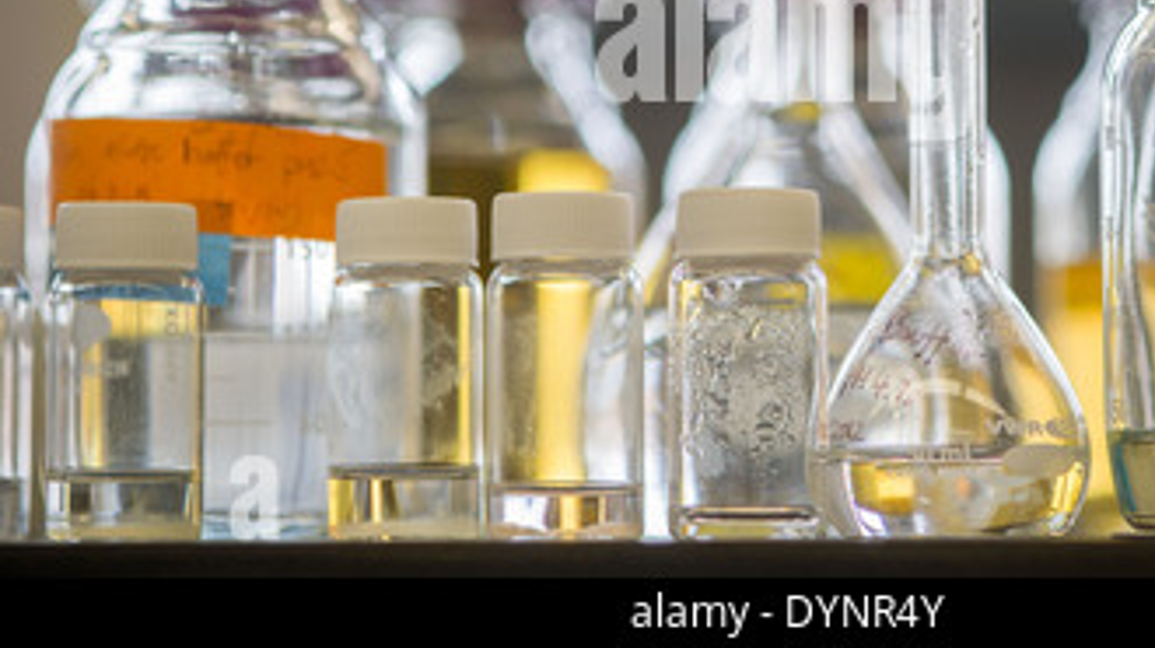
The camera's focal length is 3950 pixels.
the flask neck at x=946, y=57 distance to camera	72 cm
estimated 3D distance, the white vial cap at x=747, y=222 to the flask neck at x=946, y=57	5 cm
depth of pixel x=551, y=408	72 cm
pixel x=264, y=471 → pixel x=232, y=1 length	11 cm
Distance (pixel x=848, y=257, pixel x=551, y=408)	12 cm
